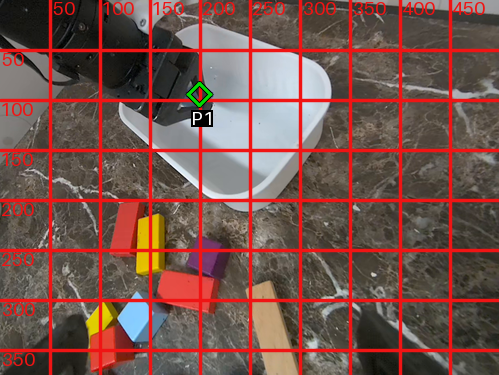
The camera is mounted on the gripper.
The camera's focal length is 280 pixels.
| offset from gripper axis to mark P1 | 2.5 centimetres left and 2.6 centimetres up |
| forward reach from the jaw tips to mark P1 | 22.1 centimetres |
